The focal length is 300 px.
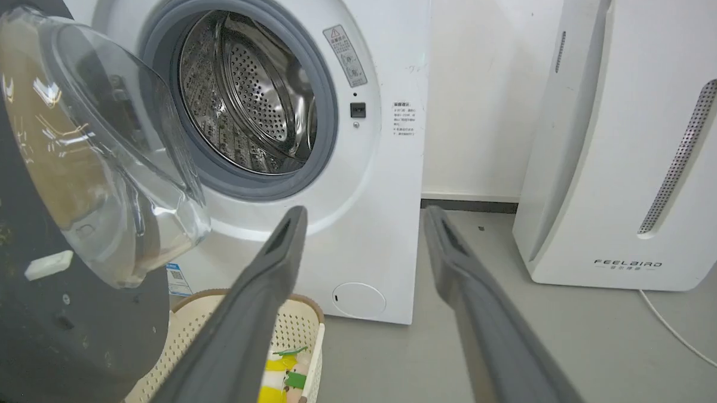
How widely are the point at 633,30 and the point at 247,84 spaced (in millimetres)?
813

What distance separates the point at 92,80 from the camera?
0.247m

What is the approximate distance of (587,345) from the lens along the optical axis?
0.589 meters

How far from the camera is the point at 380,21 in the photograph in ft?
1.139

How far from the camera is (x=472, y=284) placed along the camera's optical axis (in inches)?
3.06

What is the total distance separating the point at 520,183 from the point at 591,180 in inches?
16.19

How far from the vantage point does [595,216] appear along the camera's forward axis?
1.926ft

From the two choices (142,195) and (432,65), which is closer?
(142,195)

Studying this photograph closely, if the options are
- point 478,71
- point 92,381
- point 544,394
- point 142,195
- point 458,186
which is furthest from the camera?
point 458,186

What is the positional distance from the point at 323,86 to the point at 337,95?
2.3 cm

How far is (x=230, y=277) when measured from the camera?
0.640 m

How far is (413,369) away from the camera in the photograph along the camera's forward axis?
0.572 metres

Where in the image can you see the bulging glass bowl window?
(98,164)

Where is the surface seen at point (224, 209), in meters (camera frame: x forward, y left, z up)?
(0.567, 0.260, -0.015)

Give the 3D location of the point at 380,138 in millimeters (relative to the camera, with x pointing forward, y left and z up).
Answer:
(419, -31, 90)

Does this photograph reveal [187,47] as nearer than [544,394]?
No

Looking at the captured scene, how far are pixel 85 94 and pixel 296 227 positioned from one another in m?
0.262

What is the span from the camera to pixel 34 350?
167 mm
